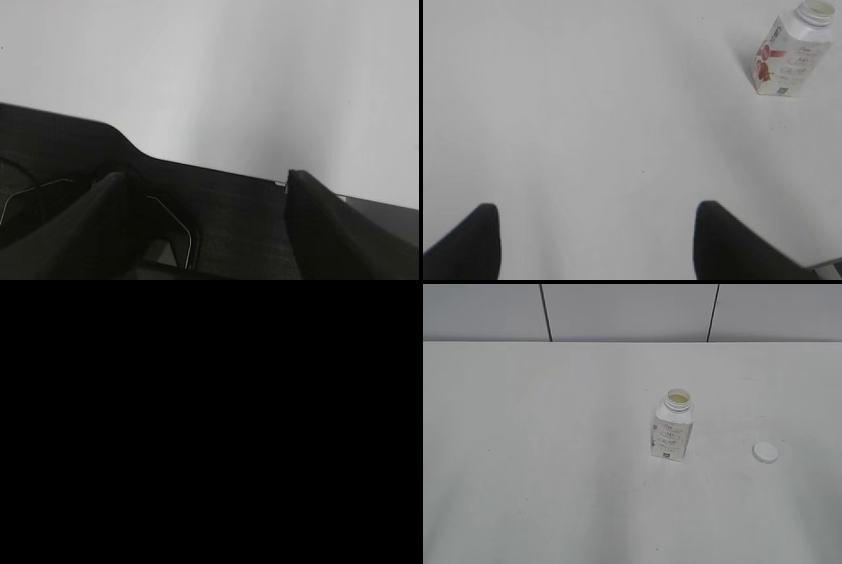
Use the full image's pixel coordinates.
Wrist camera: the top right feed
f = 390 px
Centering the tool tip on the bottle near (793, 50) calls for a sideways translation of 20.2 centimeters to the right.
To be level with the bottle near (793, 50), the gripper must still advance 29.8 centimeters.
